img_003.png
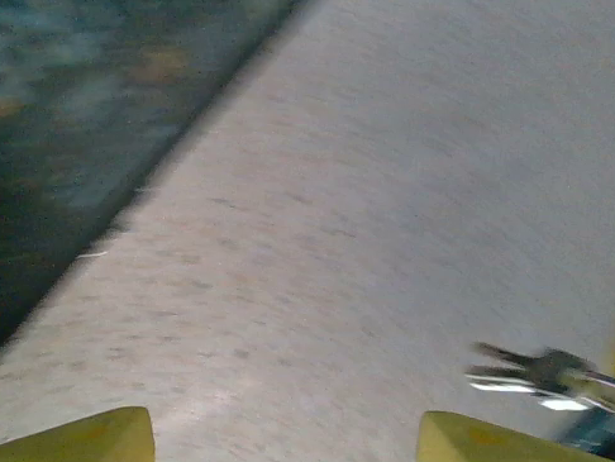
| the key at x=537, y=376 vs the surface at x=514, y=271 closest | The key at x=537, y=376. |
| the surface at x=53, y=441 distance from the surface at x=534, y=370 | 5.2 inches. |
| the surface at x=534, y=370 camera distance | 5.8 inches. |
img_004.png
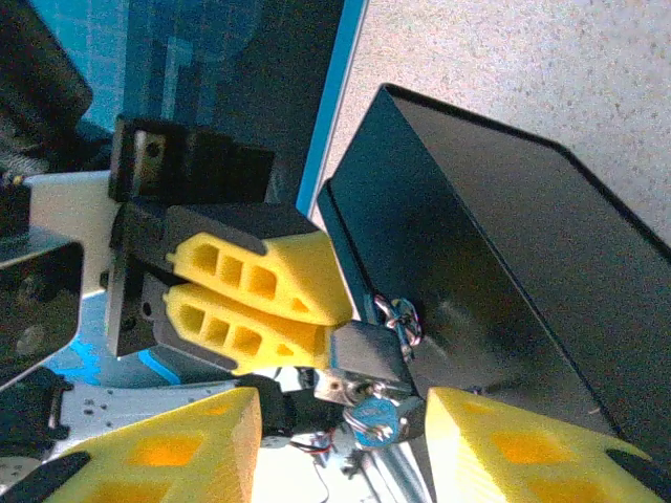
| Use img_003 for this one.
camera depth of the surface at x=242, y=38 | 8.0 inches. |
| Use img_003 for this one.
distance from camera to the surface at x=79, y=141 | 6.5 inches. |
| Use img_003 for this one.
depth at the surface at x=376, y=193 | 10.1 inches. |
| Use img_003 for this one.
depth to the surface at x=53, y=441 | 2.8 inches. |
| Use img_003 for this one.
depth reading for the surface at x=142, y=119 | 7.0 inches. |
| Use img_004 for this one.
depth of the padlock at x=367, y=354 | 5.3 inches. |
